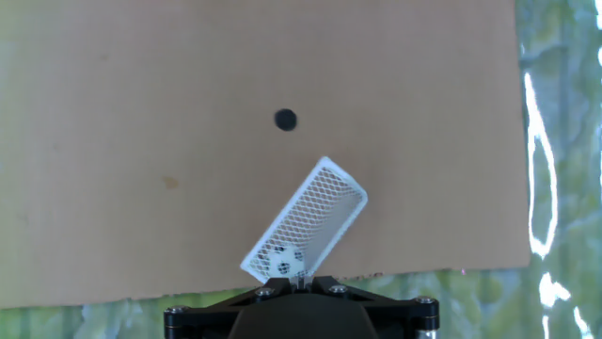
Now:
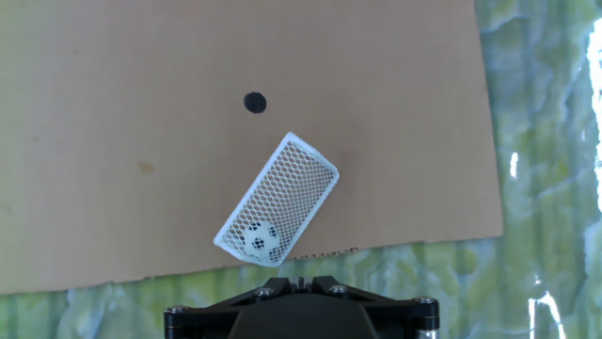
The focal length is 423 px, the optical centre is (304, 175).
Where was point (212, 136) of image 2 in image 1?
[238, 152]
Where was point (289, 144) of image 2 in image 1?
[323, 169]
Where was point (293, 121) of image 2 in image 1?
[323, 141]
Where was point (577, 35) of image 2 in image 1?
out of view
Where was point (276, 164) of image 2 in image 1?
[309, 189]
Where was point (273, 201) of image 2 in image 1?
[303, 227]
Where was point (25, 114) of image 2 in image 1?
[44, 121]
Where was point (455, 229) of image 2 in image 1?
[482, 258]
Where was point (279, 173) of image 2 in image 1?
[312, 199]
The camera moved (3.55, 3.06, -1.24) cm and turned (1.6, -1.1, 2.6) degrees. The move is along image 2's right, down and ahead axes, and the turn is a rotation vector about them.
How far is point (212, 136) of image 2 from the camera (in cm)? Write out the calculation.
Same point in image 1: (238, 152)
Lens distortion: small
Corrected for the turn = (238, 152) rotated by (-1.6, 1.1, -2.6) degrees = (246, 167)
Parallax in x = 246 - 212 = 34 px
Pixels from centre = 246 - 304 = -58 px
Depth = (focal length * move right - pixels from centre * move ahead) / parallax = (423 * 3.55 - (-58) * (-1.24)) / 34 = (1501.65 - 71.92) / 34 = 1429.73 / 34 = 42.1 cm
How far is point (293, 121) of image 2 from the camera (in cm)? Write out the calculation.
Same point in image 1: (323, 141)
Lens distortion: small
Corrected for the turn = (323, 141) rotated by (-1.6, 1.1, -2.6) degrees = (330, 152)
Parallax in x = 330 - 293 = 37 px
Pixels from centre = 330 - 304 = 26 px
Depth = (focal length * move right - pixels from centre * move ahead) / parallax = (423 * 3.55 - 26 * (-1.24)) / 37 = (1501.65 - (-32.24)) / 37 = 1533.89 / 37 = 41.5 cm
